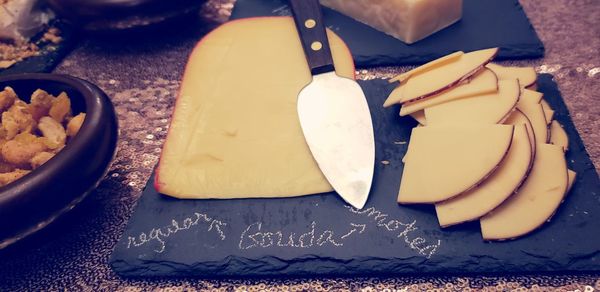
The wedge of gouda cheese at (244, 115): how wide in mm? roughly 135 millimeters
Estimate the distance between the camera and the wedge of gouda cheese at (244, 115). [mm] Estimated at 535 millimeters.
